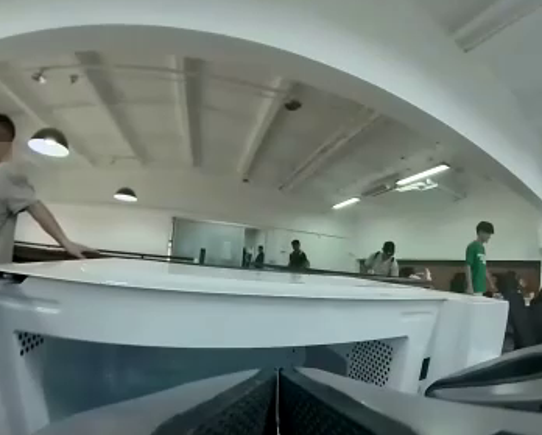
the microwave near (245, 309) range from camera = 12.4 centimeters
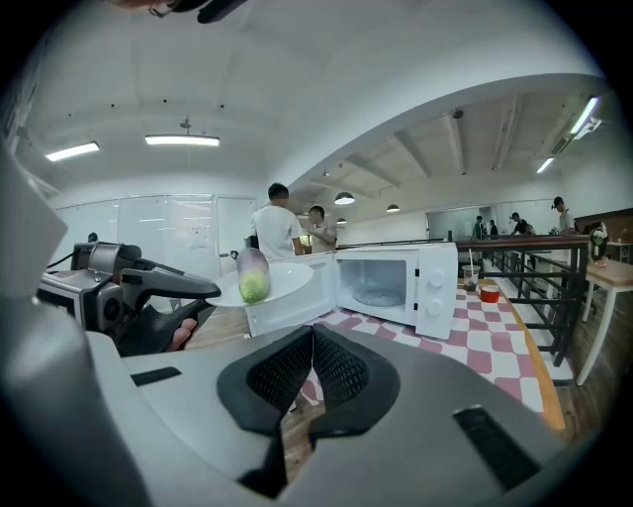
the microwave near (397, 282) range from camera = 64.7 centimeters
